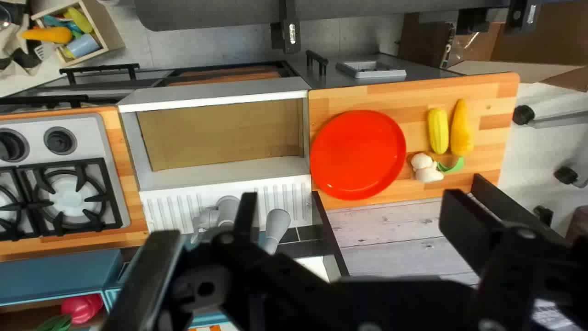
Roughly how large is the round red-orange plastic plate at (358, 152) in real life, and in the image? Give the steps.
Real span ≈ 18.3 cm
Edges: (310, 155), (405, 155)
Span in pixels = 405 − 310 = 95 px
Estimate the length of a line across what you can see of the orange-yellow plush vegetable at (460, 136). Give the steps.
Real span ≈ 9.6 cm
Edges: (456, 105), (463, 155)
Span in pixels = √((463 − 456)² + (155 − 105)²) = 50 px
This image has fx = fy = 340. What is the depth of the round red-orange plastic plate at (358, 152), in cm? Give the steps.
Depth = focal length × real span / span in pixels = 340 × 18.3 / 95 = 65.5 cm
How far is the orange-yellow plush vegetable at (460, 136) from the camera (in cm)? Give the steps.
Depth = focal length × real span / span in pixels = 340 × 9.6 / 50 = 65.3 cm
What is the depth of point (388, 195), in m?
0.694
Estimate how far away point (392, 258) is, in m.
0.574
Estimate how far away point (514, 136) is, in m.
1.230
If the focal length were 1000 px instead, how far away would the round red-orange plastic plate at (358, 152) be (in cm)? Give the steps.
Depth = focal length × real span / span in pixels = 1000 × 18.3 / 95 = 192.6 cm
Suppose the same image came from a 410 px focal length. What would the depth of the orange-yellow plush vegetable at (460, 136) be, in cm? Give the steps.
Depth = focal length × real span / span in pixels = 410 × 9.6 / 50 = 78.7 cm
